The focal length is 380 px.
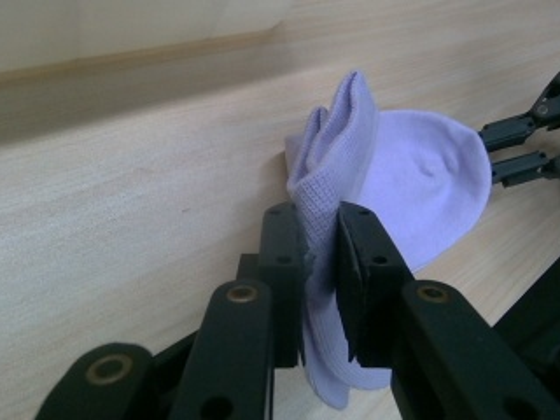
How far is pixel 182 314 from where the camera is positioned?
144mm

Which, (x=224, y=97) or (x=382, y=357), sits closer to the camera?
(x=382, y=357)

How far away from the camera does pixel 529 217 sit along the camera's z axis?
0.841 feet

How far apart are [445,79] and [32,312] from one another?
0.27 meters

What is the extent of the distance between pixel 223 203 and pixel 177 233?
0.92 inches

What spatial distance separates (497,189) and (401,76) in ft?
0.32

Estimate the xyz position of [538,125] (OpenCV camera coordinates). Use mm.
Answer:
(148, -49, 216)

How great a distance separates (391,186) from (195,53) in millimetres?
115

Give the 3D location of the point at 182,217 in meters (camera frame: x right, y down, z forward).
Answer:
(-0.039, 0.003, 0.153)

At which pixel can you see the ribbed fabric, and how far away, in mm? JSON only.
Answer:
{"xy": [321, 237], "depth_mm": 101}

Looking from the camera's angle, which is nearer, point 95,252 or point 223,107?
point 95,252

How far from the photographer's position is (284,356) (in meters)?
0.08

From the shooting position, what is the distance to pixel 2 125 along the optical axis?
0.438ft

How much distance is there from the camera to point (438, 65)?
0.849 feet

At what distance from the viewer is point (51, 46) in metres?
0.13

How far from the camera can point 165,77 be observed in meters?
0.17

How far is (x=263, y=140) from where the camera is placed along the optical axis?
180mm

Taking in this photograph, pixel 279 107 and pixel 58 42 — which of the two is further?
pixel 279 107
